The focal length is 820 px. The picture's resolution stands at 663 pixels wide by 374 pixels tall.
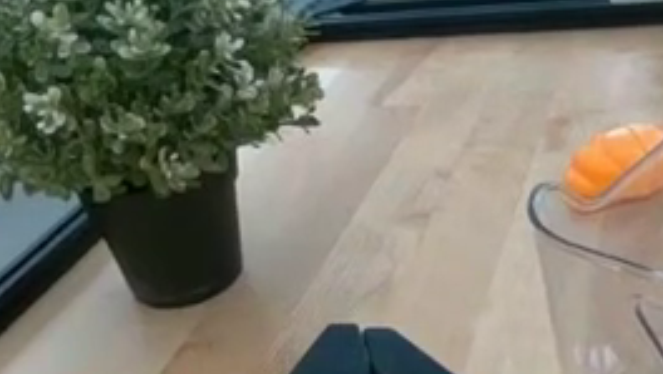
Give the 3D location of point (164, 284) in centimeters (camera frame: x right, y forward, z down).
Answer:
(-9.0, 43.1, 5.3)

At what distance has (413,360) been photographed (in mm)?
94

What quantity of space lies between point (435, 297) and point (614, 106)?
24.0cm

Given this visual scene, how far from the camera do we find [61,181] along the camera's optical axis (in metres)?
0.346

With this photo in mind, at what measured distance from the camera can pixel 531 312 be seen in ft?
1.274

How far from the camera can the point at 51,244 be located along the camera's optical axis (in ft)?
1.624

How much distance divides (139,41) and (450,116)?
326 mm

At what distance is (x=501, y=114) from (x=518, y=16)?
0.609ft

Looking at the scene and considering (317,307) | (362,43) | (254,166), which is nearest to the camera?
(317,307)

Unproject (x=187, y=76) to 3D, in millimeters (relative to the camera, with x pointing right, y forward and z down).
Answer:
(-62, 349, -47)

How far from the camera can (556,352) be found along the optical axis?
360 mm

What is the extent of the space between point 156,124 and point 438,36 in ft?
1.552

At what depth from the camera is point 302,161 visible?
1.900 feet

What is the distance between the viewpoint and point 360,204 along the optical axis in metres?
0.511

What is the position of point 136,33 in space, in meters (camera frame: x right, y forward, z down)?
(-0.078, 0.324, -0.061)

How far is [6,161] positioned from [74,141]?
33 millimetres

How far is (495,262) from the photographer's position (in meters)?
0.430

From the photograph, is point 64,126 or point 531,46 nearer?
point 64,126

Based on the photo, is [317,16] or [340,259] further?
[317,16]

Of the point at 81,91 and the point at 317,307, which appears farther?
the point at 317,307

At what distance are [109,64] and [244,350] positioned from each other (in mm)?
153

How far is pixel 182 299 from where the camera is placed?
1.439ft

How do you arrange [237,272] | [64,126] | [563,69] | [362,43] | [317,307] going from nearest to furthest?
[64,126], [317,307], [237,272], [563,69], [362,43]
